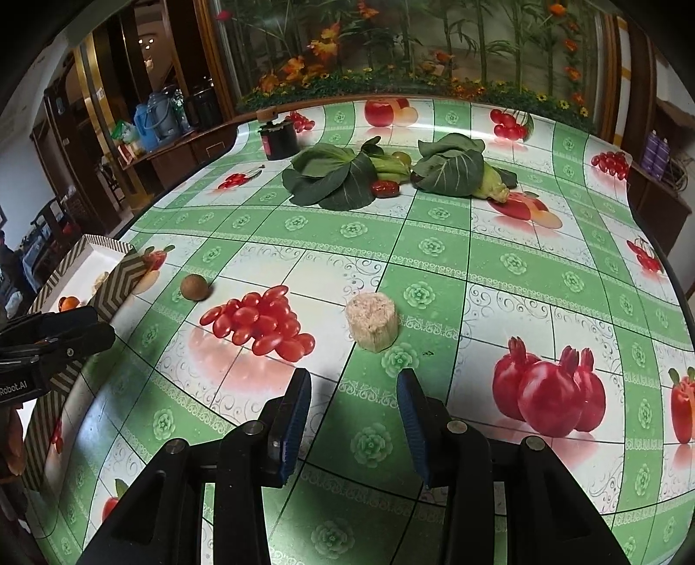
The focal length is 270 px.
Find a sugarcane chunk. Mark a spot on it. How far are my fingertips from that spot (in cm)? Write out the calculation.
Where the fingertips would meet: pixel (351, 383), depth ≈ 12.9 cm
Sugarcane chunk: pixel (372, 321), depth ≈ 13.9 cm
Forward = object depth - fingertip depth = 13.9 - 12.9 = 1.0 cm
Right of the fingertips ≈ 1.1 cm
Down from the fingertips ≈ -3.0 cm
Straight-line distance = √(forward² + right² + down²) = √(1.0² + 1.1² + (-3.0)²) = 3.3 cm
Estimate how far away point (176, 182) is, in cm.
39.8
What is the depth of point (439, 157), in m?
0.238
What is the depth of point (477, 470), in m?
0.055
